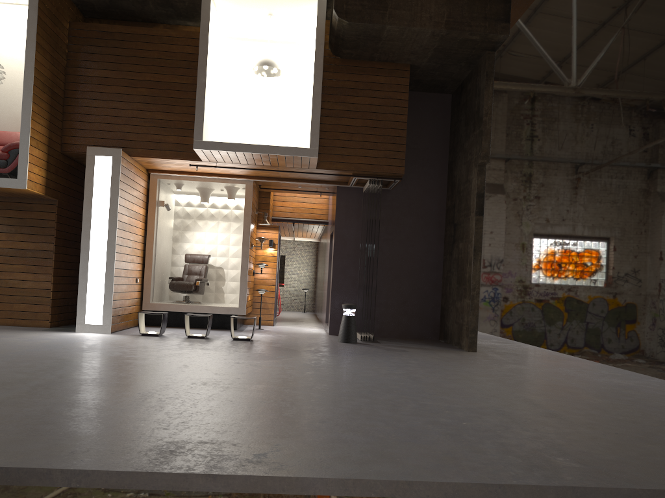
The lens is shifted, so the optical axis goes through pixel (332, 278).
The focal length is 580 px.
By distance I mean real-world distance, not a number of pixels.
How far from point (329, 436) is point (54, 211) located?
8.10 meters

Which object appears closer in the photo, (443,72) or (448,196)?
(443,72)

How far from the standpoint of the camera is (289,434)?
378cm

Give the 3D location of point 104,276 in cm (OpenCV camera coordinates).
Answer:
(-377, -2, 952)

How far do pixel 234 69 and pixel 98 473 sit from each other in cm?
949

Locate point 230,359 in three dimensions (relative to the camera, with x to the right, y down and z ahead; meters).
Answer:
(-1.28, 1.03, 7.22)

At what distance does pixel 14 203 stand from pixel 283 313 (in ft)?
33.3

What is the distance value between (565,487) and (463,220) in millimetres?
7833

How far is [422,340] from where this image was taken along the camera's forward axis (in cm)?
1163

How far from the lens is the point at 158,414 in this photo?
13.6 ft

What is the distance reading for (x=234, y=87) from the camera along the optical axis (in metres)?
11.0

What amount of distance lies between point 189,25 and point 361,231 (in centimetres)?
508

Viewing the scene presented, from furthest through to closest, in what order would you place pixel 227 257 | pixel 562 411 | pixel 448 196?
pixel 227 257, pixel 448 196, pixel 562 411

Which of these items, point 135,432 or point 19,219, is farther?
point 19,219

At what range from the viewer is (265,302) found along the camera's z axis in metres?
13.1

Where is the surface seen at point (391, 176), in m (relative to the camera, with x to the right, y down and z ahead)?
(1.09, -1.86, 10.51)

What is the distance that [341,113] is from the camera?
10.3 m

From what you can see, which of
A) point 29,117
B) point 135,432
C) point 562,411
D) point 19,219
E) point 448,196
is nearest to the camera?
point 135,432

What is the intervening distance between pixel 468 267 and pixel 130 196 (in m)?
6.09

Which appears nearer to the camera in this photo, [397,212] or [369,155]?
[369,155]

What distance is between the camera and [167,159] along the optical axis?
10158mm

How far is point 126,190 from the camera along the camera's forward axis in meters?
9.98

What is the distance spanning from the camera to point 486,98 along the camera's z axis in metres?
9.66
